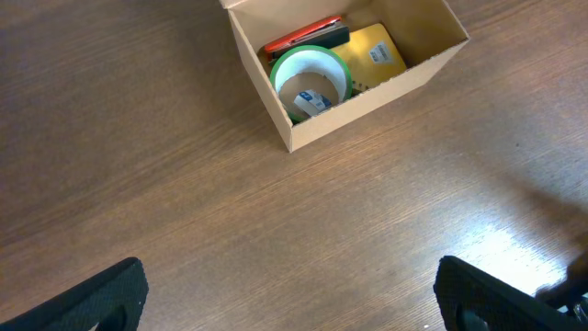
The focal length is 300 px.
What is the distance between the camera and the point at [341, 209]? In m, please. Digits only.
0.352
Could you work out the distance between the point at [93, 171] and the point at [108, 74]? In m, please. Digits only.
0.125
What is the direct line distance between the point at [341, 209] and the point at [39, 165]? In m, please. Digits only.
0.365
